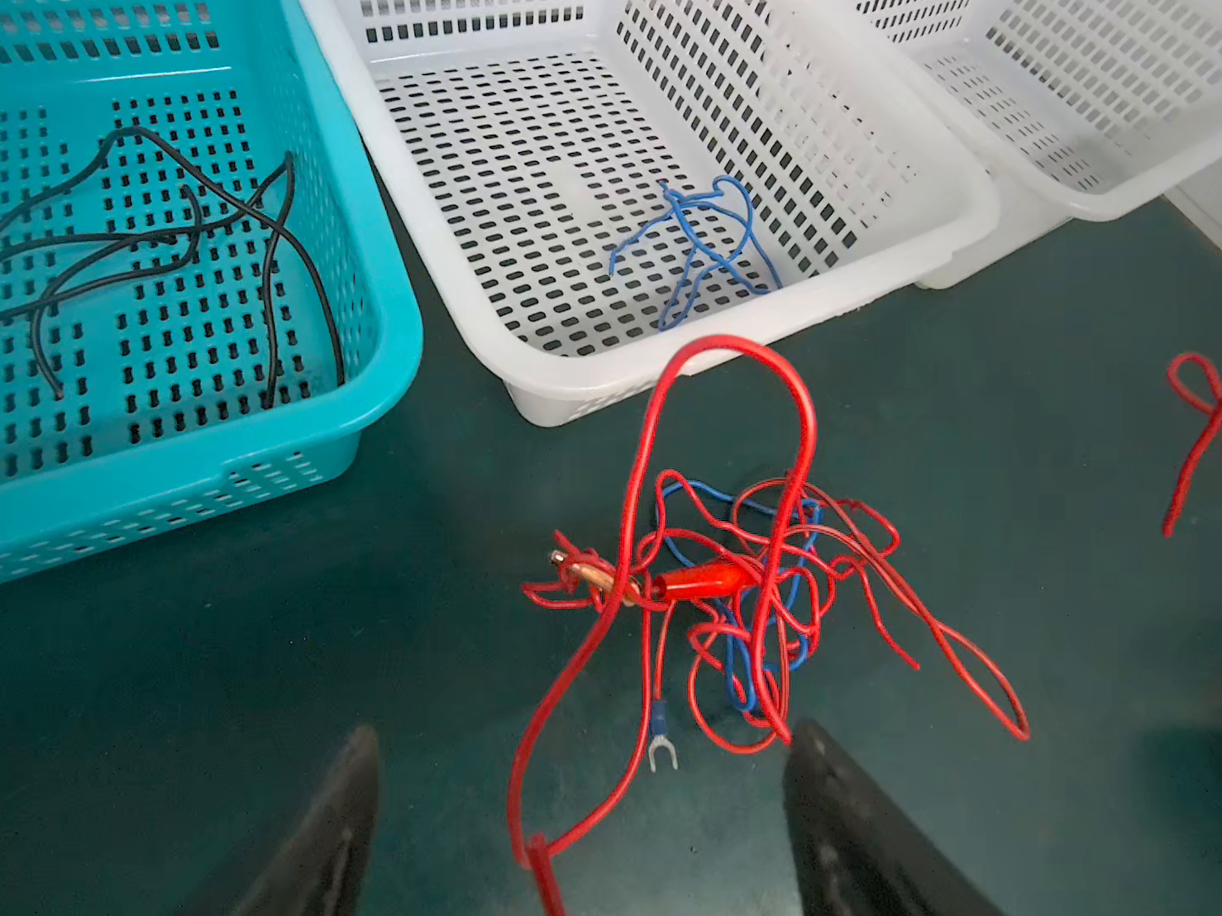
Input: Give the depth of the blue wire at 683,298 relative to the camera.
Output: 0.329 m
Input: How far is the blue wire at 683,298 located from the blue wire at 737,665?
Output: 0.190 m
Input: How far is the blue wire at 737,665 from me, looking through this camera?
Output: 0.251 m
